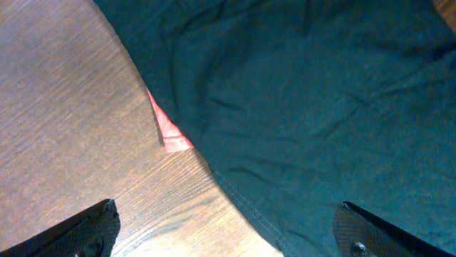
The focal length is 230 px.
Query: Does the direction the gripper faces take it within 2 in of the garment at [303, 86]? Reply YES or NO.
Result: NO
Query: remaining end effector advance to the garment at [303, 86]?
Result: approximately 15.8 cm
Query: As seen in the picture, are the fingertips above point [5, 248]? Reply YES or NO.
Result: YES
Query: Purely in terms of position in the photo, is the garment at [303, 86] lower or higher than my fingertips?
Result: higher
